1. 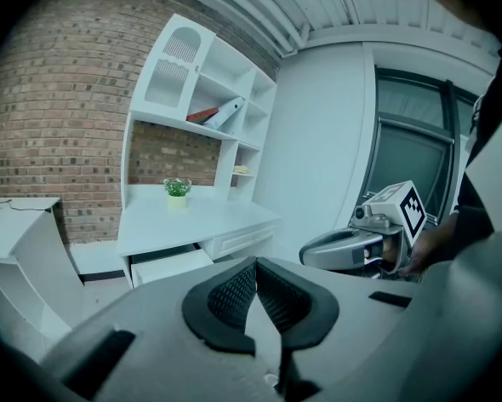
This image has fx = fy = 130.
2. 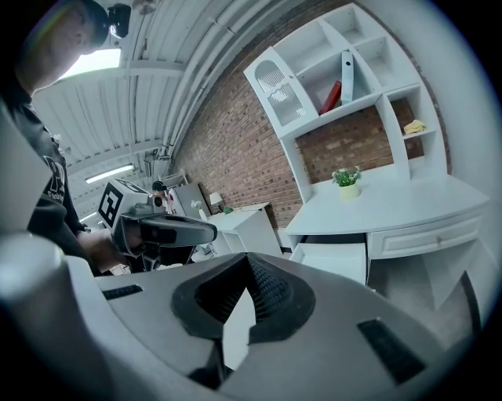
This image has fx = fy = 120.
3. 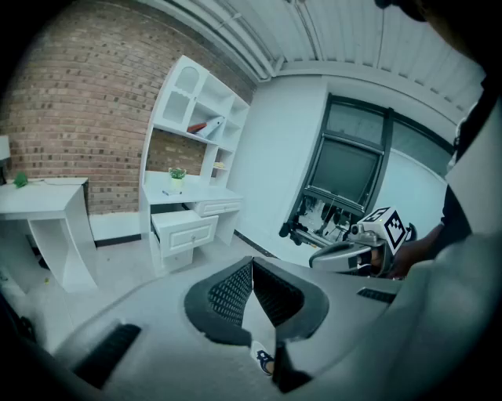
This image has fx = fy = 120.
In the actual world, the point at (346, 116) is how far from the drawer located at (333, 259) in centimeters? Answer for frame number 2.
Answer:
98.7
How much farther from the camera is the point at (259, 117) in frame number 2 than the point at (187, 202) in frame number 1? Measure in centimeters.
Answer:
26.0
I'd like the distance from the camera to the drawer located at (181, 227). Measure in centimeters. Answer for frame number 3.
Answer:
60.1
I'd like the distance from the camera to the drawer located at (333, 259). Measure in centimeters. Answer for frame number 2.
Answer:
48.5
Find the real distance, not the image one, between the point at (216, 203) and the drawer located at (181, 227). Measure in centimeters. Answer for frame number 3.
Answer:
51.9
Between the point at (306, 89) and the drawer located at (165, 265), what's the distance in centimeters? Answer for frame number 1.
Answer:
184.3
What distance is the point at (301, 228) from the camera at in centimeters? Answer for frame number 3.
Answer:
150.7
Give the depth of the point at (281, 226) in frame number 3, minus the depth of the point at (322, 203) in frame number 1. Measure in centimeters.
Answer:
43.3
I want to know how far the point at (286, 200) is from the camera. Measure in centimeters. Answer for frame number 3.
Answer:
146.6
